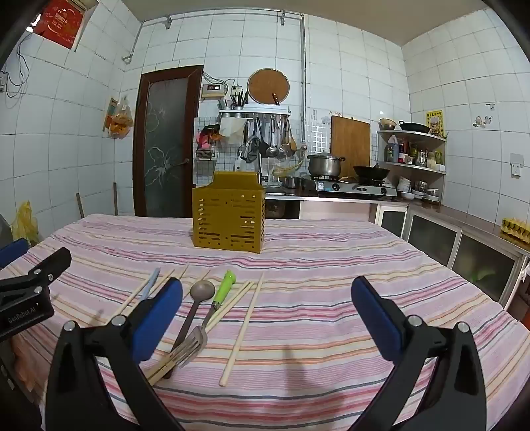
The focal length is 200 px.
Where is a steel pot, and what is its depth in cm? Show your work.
Position in the image: (323, 163)
Endpoints: (308, 164), (340, 165)
Span in the image = sqrt((340 - 308)^2 + (165 - 164)^2) = 32 px
Actual span ≈ 23.2 cm
Distance = focal length * actual span / span in the image = 200 * 23.2 / 32 = 145.0 cm
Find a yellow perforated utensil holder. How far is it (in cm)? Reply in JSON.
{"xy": [229, 207], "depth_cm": 41.5}
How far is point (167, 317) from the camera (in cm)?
8.1
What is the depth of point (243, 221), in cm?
41.9
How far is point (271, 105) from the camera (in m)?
1.576
